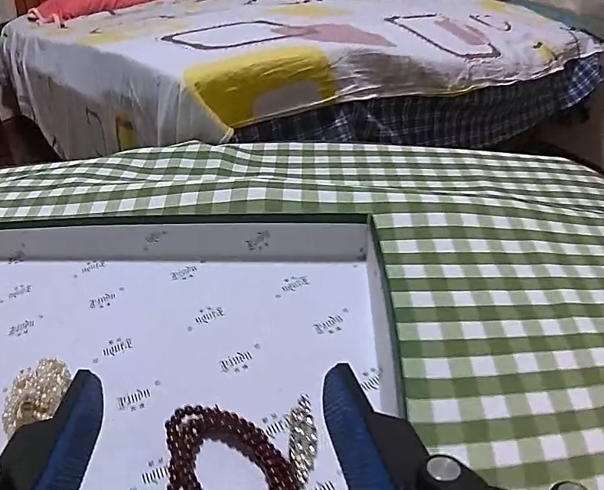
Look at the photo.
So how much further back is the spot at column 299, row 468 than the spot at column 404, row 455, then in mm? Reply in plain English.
Roughly 107 mm farther from the camera.
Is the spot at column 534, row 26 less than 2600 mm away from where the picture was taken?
yes
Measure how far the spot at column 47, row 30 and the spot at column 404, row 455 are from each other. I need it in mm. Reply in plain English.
1793 mm or so.
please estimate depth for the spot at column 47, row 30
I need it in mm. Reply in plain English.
About 1389 mm.
